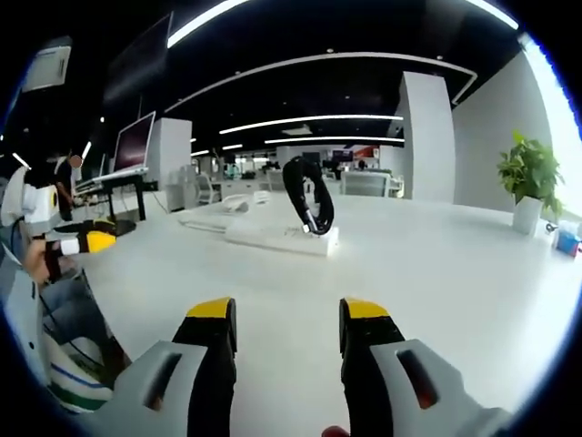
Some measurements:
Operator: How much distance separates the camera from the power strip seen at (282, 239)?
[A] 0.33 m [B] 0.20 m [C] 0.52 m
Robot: A
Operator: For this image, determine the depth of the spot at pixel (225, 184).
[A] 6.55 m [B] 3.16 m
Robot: B
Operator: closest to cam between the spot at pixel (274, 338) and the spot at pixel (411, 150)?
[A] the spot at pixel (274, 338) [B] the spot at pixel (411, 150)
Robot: A
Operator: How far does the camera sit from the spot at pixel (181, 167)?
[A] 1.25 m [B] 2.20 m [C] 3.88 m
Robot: C
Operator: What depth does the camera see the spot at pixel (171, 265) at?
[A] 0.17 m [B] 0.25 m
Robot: B
